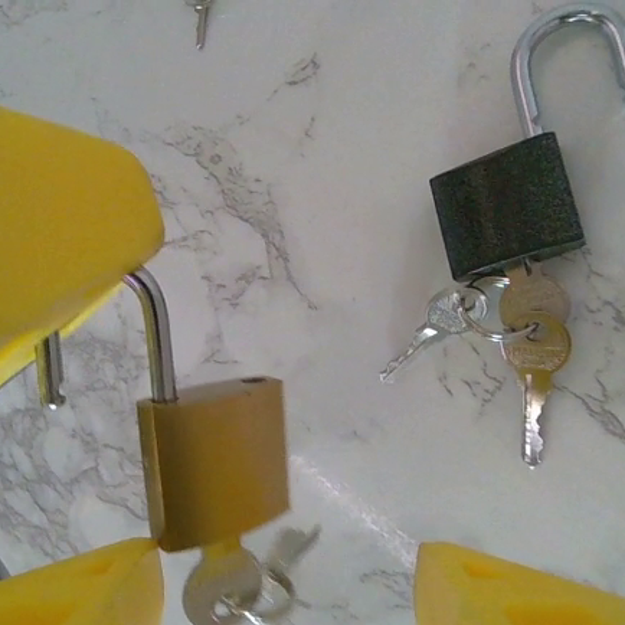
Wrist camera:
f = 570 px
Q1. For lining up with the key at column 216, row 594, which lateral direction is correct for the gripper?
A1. Left.

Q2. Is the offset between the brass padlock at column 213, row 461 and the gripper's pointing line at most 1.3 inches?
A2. Yes.

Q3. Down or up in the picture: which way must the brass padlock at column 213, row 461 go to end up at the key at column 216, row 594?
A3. Down.

